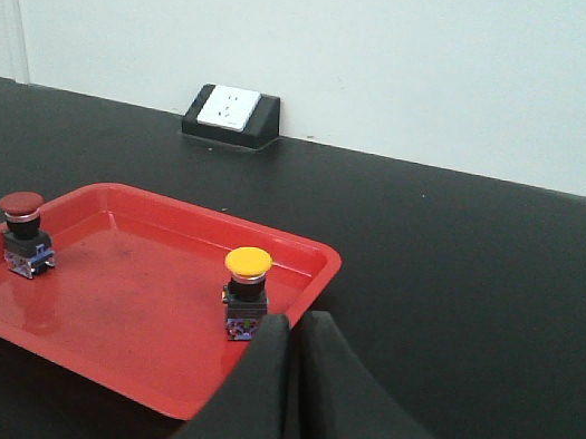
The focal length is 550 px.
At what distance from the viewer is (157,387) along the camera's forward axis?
16.63 inches

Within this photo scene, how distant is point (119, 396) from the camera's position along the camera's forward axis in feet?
1.362

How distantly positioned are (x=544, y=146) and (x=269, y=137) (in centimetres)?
42.7

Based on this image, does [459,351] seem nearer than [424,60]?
Yes

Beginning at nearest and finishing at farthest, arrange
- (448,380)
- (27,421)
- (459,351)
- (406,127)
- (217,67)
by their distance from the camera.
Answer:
(27,421)
(448,380)
(459,351)
(406,127)
(217,67)

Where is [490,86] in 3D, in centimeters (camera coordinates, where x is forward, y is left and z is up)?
(81.5, -29.0, 19.6)

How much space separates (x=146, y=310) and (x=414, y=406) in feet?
0.809

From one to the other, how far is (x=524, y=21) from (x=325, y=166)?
342 mm

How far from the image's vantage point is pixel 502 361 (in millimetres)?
484

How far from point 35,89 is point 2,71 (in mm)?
122

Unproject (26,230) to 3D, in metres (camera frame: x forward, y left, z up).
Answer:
(0.519, 0.249, -0.010)

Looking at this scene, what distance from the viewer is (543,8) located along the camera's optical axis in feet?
2.456

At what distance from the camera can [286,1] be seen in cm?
88.2

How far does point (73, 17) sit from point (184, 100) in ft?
0.882

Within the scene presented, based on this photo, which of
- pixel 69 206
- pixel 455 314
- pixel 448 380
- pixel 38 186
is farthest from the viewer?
pixel 38 186

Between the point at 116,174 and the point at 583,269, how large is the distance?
0.609m

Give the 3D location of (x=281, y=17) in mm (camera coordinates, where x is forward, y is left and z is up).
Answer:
(895, 18, 328)

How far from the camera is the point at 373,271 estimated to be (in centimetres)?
59.8

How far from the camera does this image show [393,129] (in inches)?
35.35

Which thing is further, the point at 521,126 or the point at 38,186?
the point at 521,126

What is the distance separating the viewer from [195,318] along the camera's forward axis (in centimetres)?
49.8

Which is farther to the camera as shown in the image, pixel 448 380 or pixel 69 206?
pixel 69 206

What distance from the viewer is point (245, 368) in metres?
0.093
